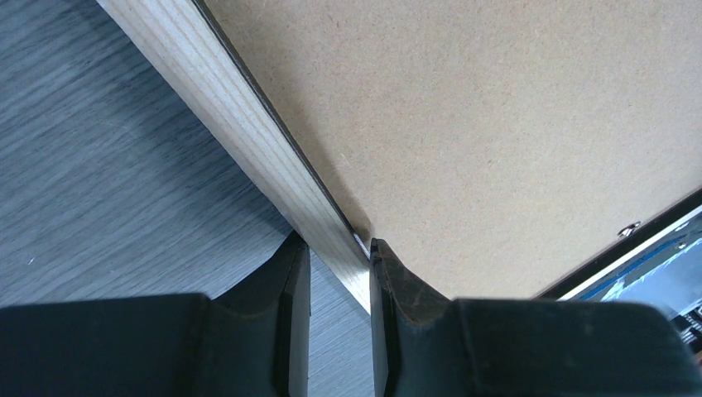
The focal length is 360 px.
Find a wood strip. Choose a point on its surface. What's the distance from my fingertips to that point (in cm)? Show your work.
Where the fingertips would meet: at (343, 243), depth ≈ 14.9 cm
Wood strip: at (169, 31), depth ≈ 8.1 cm
Ahead = object depth - fingertip depth = 8.1 - 14.9 = -6.8 cm
Right of the fingertips ≈ -3.8 cm
Down from the fingertips ≈ -5.7 cm
Total distance = √(ahead² + right² + down²) = √((-6.8)² + (-3.8)² + (-5.7)²) = 9.7 cm
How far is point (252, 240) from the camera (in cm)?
14.2
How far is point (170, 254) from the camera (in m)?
0.130
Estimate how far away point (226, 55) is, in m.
0.088
